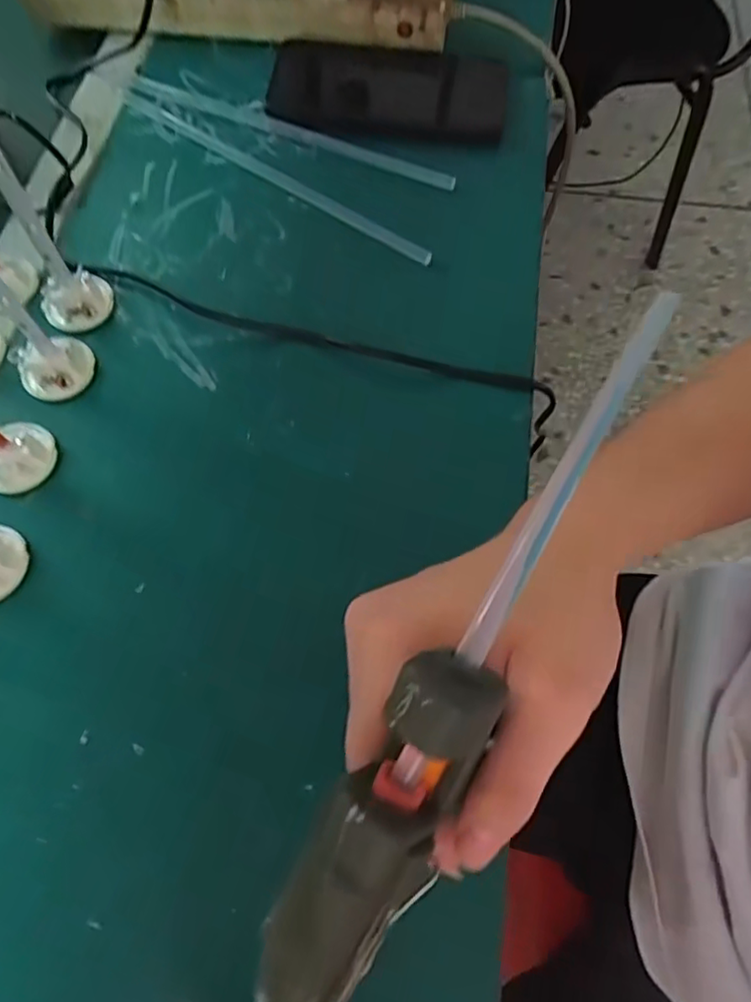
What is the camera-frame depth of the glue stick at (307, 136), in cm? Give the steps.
Edges: (132, 79), (457, 181)
Physical size across the line of sight ≈ 23.1 cm
Size in pixels = √((457 − 132)² + (181 − 79)²) = 341 px
Focal length ≈ 610 px
Distance from the camera = focal length × physical size ÷ size in pixels = 610 × 23.1 ÷ 341 = 41.3 cm
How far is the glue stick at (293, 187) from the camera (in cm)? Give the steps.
Edges: (129, 86), (425, 266)
Physical size across the line of sight ≈ 22.5 cm
Size in pixels = √((425 − 129)² + (266 − 86)²) = 346 px
Distance from the camera = focal length × physical size ÷ size in pixels = 610 × 22.5 ÷ 346 = 39.7 cm
